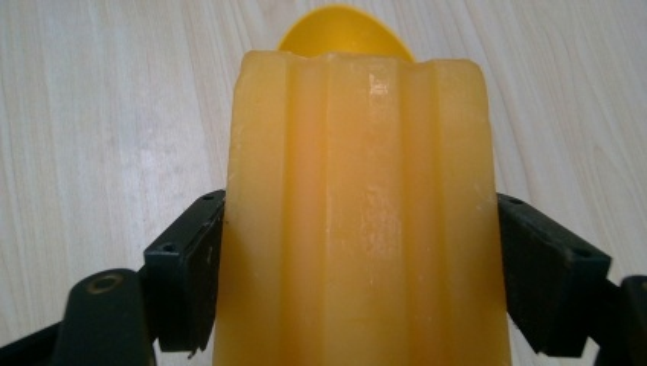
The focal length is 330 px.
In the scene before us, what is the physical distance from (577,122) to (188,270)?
9.60 inches

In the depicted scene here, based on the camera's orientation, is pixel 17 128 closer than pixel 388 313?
No

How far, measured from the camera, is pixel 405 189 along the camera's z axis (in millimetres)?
78

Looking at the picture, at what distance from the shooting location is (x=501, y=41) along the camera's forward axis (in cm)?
21.6

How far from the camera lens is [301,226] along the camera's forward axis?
0.249 ft

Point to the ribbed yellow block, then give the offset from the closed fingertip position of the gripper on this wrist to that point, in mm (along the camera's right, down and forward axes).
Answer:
(359,214), offset (-1, 1, -37)

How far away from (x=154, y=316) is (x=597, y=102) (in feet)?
0.88

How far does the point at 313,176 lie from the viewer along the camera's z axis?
0.08 meters

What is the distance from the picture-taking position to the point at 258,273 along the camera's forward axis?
0.244 ft

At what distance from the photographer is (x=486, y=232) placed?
3.04 inches

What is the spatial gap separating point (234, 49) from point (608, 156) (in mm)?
242

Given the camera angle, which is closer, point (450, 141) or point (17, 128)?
point (450, 141)

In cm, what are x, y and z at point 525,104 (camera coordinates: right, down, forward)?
(12.8, -5.0, 20.9)

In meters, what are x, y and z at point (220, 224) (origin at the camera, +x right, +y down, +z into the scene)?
(-0.024, 0.010, 0.076)

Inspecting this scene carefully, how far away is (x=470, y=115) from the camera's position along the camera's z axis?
0.08 m

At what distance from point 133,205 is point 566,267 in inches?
7.72

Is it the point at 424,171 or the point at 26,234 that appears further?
the point at 26,234

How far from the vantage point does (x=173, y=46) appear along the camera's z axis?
20.3cm
